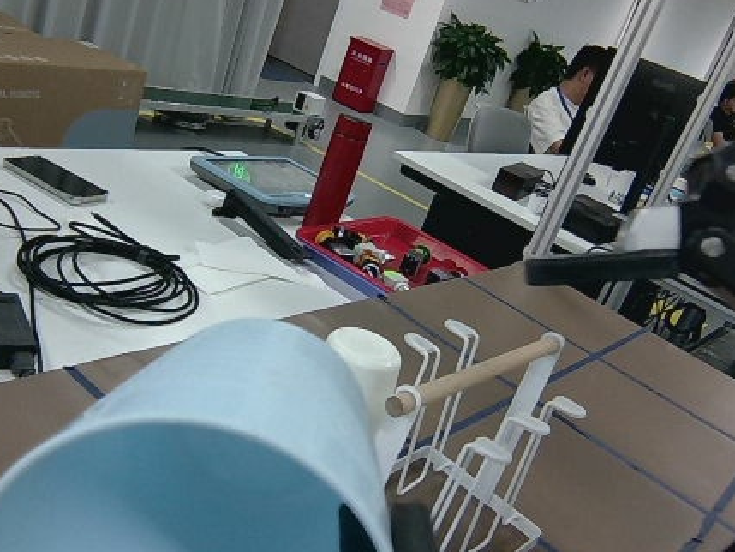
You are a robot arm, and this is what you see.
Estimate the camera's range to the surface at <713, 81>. The depth is 178.2 cm.
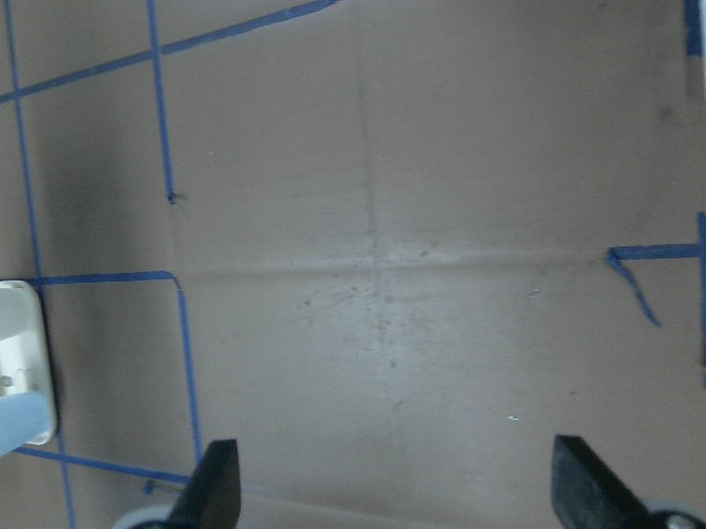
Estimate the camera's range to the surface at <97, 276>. The depth is 62.0 cm.
